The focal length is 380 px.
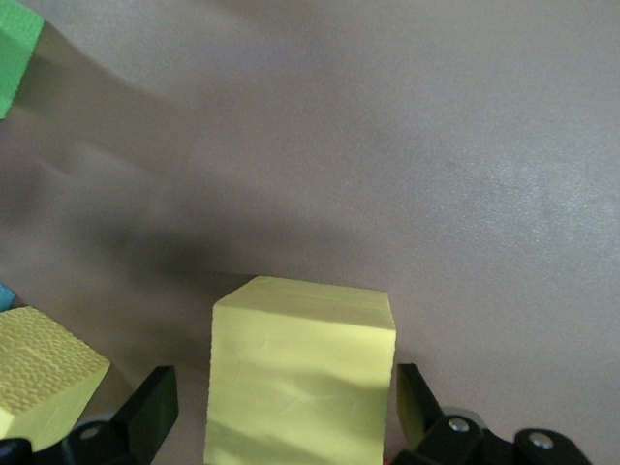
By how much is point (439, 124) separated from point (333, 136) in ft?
0.161

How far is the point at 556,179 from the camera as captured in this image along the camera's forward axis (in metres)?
0.166

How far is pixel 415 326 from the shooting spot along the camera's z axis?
179 millimetres

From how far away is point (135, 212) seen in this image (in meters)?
0.197

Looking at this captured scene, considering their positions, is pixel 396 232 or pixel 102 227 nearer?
pixel 396 232

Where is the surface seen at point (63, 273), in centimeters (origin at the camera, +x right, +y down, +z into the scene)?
(-13.8, 2.2, 20.6)

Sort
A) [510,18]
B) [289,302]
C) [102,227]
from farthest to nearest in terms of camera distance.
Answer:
[102,227], [510,18], [289,302]

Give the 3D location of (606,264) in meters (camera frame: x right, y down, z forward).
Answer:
(0.131, 0.014, 0.165)

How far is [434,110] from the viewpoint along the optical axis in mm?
172

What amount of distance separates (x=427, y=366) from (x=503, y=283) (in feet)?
0.174

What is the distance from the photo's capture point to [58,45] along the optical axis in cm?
19.9

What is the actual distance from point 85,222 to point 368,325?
16.6cm

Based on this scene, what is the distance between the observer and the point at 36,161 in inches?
8.05

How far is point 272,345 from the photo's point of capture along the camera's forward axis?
0.128 meters

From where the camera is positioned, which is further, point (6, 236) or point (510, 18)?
point (6, 236)

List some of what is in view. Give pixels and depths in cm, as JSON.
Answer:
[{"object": "yellow block", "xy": [302, 372], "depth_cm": 12.7}]

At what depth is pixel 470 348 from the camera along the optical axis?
0.577 feet

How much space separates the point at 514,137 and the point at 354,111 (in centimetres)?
7.4
